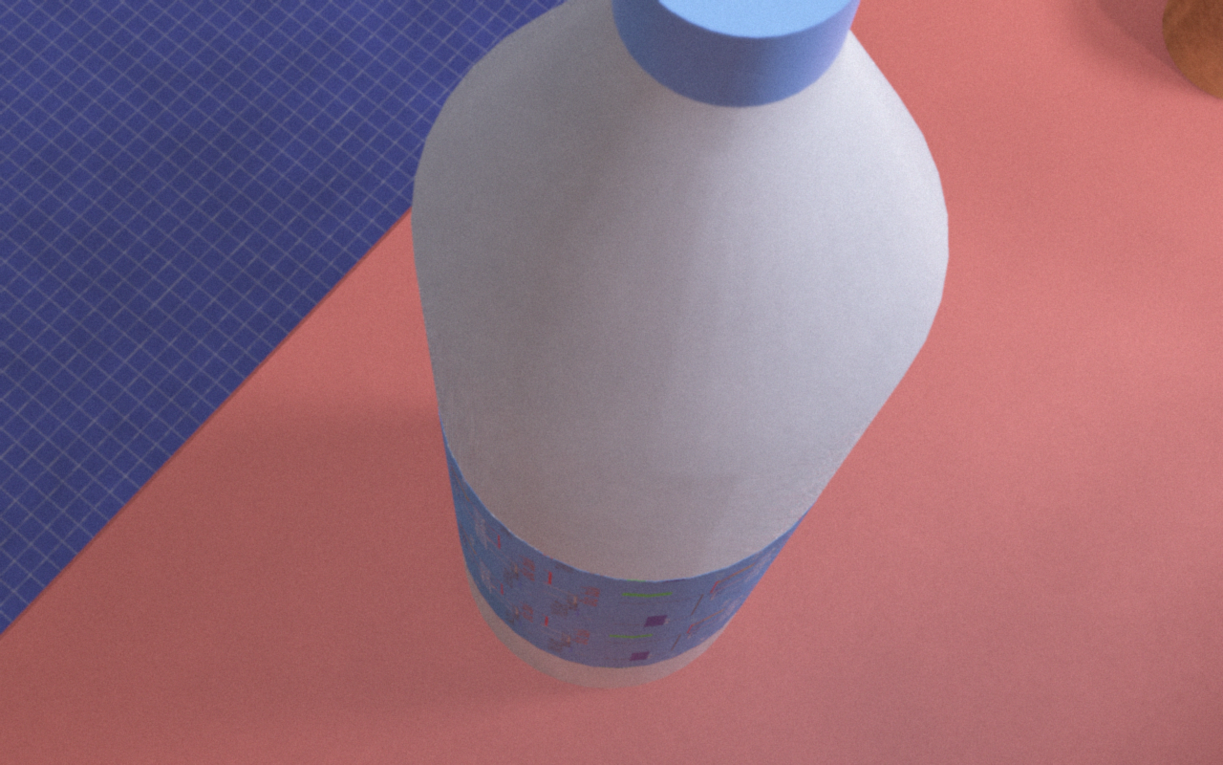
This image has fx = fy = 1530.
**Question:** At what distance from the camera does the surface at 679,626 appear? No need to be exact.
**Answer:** Approximately 37 cm

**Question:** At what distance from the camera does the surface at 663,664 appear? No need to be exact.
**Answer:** Approximately 43 cm

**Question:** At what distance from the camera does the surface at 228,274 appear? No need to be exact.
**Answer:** Approximately 147 cm

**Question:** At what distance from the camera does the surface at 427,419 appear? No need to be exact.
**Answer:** Approximately 48 cm

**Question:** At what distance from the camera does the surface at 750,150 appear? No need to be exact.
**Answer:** Approximately 20 cm

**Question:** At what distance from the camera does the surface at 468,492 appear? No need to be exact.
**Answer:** Approximately 32 cm

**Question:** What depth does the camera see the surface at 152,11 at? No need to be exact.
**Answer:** Approximately 156 cm

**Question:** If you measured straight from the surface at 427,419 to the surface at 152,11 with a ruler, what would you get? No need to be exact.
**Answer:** Approximately 122 cm

